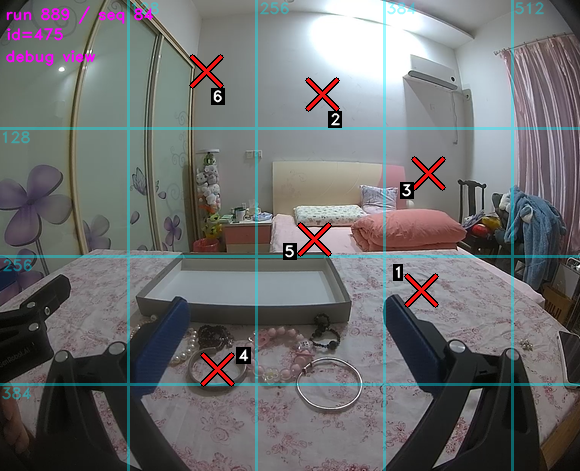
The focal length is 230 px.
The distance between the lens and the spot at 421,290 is 0.4 m.
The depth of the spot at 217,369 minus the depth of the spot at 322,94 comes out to -2.0 m.
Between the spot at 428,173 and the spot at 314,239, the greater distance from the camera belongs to the spot at 428,173.
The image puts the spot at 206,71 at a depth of 2.0 m.
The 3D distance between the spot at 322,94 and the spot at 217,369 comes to 2.6 m.
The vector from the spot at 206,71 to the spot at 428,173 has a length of 2.9 m.
